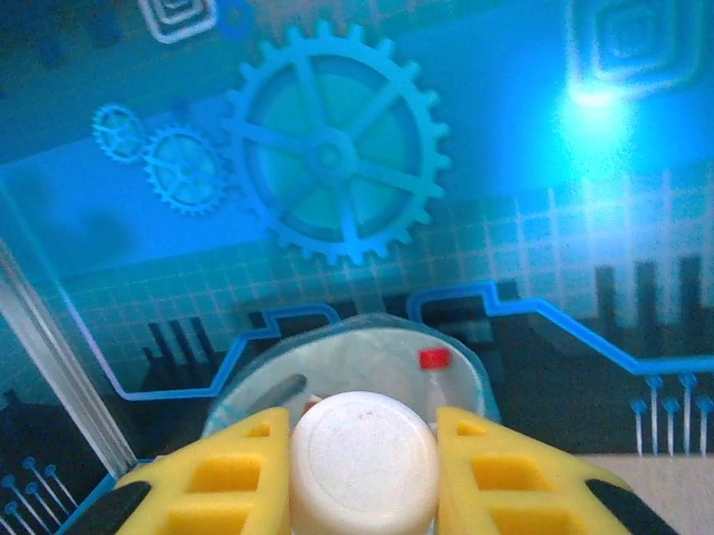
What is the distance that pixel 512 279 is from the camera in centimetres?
54.0

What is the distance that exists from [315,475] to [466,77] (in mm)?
468

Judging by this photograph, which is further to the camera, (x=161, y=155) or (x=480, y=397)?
(x=161, y=155)

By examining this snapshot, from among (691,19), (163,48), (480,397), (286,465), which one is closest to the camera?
(286,465)

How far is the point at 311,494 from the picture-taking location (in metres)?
0.07

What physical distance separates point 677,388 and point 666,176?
0.908 feet

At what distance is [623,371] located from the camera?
0.55 m

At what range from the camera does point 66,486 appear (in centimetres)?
79.2

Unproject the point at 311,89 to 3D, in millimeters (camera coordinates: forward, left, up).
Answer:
(504, 54, 211)

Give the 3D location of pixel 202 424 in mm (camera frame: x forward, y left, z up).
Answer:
(800, 287, -280)

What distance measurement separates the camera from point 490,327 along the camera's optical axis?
575mm

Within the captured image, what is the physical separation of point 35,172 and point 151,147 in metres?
0.21

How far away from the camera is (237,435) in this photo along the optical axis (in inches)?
3.11

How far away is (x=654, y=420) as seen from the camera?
1.876 feet

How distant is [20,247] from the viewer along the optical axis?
28.37 inches

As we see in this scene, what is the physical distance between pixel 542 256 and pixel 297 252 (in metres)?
0.31

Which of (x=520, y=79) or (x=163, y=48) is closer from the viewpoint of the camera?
(x=520, y=79)

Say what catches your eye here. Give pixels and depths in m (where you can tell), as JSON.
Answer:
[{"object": "clear bottle", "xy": [363, 457]}, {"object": "bin", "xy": [368, 357], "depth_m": 0.509}]
